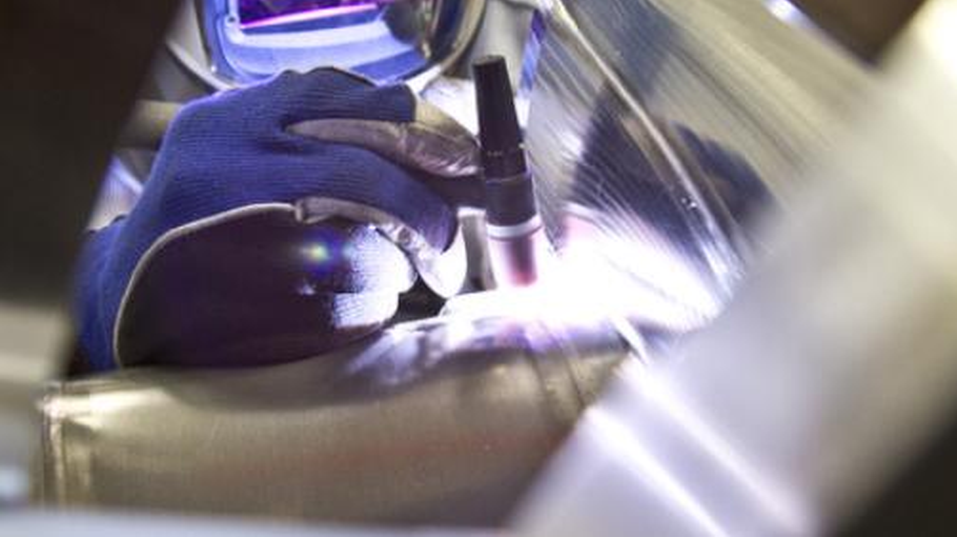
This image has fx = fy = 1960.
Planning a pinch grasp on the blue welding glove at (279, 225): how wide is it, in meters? Approximately 0.117 meters
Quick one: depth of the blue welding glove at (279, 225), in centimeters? Approximately 81.0 centimeters
